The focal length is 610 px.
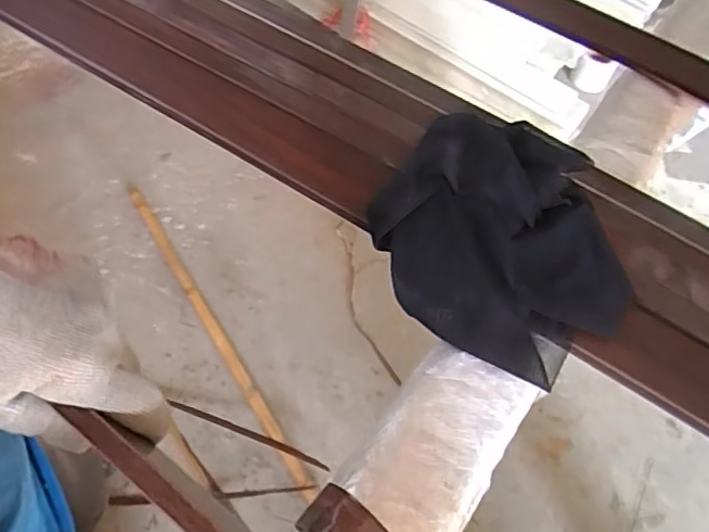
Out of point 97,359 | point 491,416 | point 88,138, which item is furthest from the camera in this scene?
point 88,138

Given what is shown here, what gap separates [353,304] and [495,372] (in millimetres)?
1118

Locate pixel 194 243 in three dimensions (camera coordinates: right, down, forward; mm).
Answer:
(-389, -54, 1478)

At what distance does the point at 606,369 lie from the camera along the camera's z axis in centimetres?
34.2

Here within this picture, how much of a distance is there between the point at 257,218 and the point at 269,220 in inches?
1.37

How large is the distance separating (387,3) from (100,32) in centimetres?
149.9

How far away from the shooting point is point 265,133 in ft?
1.364

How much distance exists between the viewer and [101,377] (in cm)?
25.5

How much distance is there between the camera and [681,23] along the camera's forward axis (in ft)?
1.814

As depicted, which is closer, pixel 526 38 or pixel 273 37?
pixel 273 37

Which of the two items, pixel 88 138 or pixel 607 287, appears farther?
pixel 88 138

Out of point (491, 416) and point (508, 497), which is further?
point (508, 497)

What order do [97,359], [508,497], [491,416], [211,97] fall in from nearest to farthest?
1. [97,359]
2. [491,416]
3. [211,97]
4. [508,497]

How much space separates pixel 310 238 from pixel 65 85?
832 mm

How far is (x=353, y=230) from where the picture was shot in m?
1.478

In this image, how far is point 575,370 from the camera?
1260 millimetres

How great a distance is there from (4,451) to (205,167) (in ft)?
4.241

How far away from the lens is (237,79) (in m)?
0.450

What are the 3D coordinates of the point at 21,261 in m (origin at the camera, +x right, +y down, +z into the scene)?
(-0.140, -0.002, 0.256)

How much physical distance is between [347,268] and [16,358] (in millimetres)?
1236

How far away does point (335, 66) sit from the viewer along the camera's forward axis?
465 millimetres

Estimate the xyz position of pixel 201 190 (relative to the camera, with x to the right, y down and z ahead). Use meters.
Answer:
(-0.395, -0.194, 1.564)

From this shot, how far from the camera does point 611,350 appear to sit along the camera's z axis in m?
0.341
